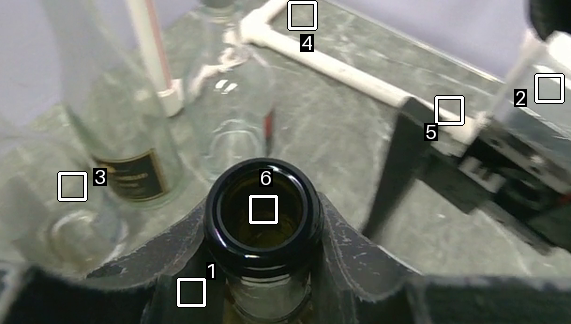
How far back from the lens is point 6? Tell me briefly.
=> 0.130 m from the camera.
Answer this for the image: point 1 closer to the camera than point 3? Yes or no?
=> Yes.
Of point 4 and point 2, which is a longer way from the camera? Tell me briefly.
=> Farther: point 4
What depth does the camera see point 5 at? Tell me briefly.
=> Somewhere near 0.560 m.
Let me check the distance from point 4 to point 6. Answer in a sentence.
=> I get 0.595 m.
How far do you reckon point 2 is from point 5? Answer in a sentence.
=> I'd say 0.467 m.
